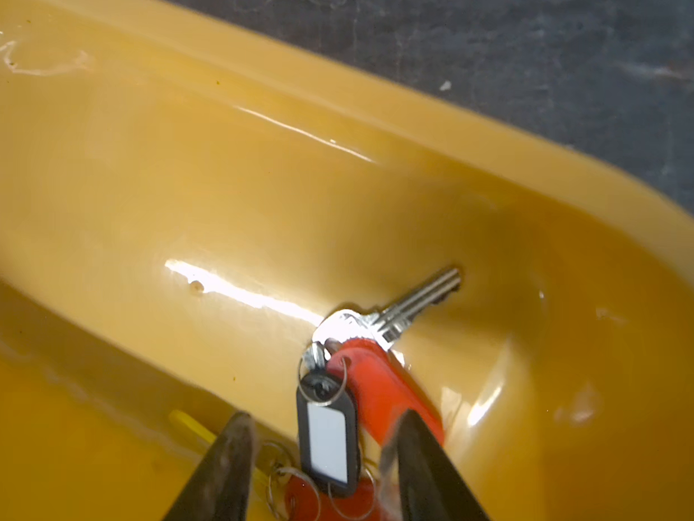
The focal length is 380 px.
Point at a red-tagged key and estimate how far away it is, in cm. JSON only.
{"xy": [382, 388], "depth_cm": 12.4}
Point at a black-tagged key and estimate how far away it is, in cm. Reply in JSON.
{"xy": [326, 424], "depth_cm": 13.0}
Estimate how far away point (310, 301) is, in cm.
12.9
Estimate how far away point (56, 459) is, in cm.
14.2
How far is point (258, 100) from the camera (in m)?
0.12
